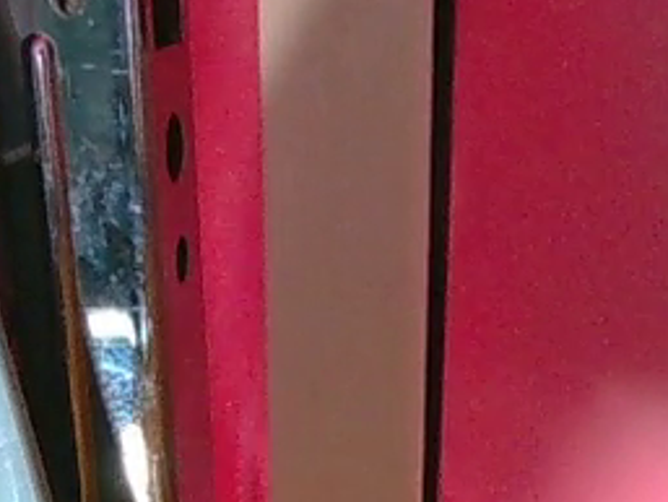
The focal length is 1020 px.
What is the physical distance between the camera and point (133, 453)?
0.314 ft

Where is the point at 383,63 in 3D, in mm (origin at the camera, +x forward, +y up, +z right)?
(65, 12, 3)

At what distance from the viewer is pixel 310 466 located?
0.07 meters

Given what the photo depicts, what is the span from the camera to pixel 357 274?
69 mm

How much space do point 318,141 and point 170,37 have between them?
3.1 centimetres

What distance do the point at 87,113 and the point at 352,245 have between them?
3.1 cm

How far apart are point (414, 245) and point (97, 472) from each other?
45 mm

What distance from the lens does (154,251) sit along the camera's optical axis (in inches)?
3.59

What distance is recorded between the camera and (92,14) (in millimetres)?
85

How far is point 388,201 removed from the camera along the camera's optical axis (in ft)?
0.22

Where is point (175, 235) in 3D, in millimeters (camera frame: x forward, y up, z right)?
(97, 2, -15)

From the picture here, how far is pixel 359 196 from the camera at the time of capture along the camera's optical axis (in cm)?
6.8

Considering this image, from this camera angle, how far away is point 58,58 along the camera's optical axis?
0.09m

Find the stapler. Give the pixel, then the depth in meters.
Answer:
(29, 196), 0.091 meters
